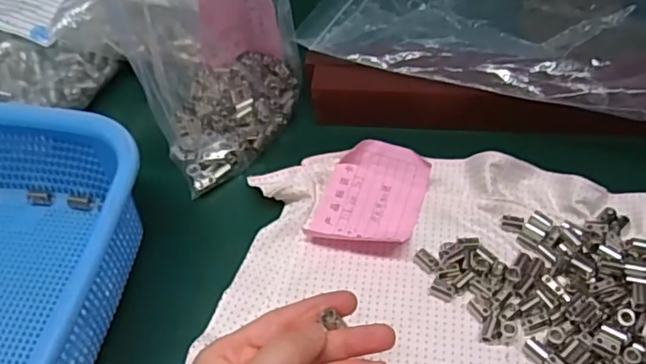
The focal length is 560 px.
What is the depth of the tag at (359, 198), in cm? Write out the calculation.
Opposite edges: (304, 232), (430, 164)
Physical size ≈ 9.6 cm
Size in pixels = √((430 - 304)² + (232 - 164)²) = 143 px
Depth = focal length × physical size / size in pixels = 560 × 9.6 / 143 = 37.6 cm
